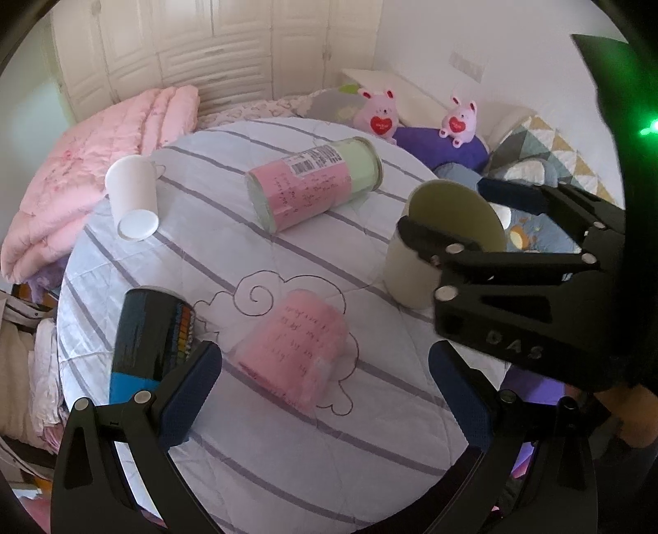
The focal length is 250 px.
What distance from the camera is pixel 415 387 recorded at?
0.612 ft

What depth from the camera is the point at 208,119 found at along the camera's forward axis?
1152 mm

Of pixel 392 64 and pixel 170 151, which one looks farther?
pixel 392 64

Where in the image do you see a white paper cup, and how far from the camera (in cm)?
(132, 197), 20.3 cm

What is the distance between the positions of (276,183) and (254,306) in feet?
0.36

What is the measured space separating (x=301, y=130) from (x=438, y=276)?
12.56 inches

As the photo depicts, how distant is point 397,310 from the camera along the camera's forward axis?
222 millimetres

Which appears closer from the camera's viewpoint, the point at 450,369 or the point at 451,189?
the point at 450,369

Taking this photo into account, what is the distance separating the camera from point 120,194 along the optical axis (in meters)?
0.20

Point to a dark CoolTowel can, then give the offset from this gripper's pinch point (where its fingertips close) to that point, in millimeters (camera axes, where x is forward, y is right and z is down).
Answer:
(148, 337), offset (4, -116, 10)

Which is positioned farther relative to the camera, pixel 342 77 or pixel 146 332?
pixel 342 77

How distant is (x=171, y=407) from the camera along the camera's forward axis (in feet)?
0.21

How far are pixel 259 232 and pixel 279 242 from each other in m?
0.03

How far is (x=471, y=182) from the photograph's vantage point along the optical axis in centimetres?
62.5

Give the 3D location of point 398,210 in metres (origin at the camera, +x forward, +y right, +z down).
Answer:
(0.284, 0.089, -0.070)

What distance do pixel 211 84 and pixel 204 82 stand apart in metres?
0.06

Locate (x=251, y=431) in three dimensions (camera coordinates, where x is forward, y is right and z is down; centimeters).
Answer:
(16.0, -5.5, 12.4)

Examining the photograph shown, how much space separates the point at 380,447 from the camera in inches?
6.30

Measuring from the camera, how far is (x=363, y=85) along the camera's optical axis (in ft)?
3.60
